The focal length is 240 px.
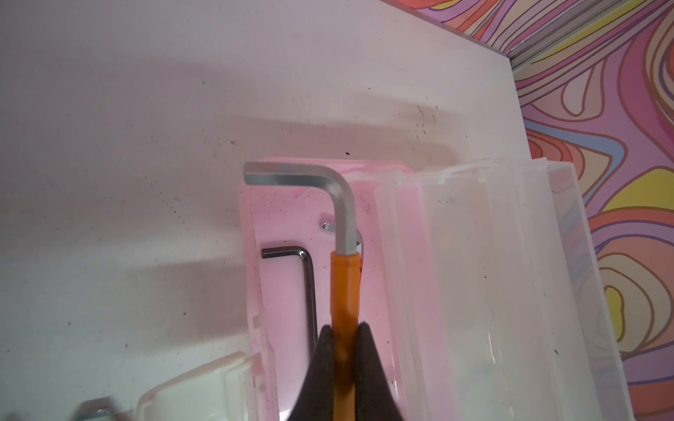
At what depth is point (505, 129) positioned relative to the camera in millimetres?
450

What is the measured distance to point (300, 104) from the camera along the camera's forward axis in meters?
0.255

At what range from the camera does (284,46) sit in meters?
0.258

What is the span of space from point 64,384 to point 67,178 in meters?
0.123

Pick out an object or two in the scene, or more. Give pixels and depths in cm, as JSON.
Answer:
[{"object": "open pink case", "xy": [283, 310], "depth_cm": 20.9}, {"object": "orange hex key", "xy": [342, 287], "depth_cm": 8.7}, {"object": "bench", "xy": [127, 163], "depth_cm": 17.8}]

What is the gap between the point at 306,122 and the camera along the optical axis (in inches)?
10.02

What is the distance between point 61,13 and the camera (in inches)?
6.90

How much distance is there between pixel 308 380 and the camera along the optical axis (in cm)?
6.6

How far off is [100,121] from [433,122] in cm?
37.0

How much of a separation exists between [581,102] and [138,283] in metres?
0.727

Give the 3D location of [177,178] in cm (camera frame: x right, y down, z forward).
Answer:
(-13.2, -2.1, 19.1)

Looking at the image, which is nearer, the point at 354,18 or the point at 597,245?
the point at 354,18

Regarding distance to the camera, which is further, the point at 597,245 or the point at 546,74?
the point at 546,74

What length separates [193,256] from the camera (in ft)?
0.614

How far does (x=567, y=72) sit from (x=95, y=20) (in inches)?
28.68

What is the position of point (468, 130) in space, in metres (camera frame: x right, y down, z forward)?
(0.214, -0.118, 0.392)

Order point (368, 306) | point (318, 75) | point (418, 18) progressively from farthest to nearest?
point (418, 18) > point (318, 75) > point (368, 306)

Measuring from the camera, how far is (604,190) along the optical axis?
436 millimetres
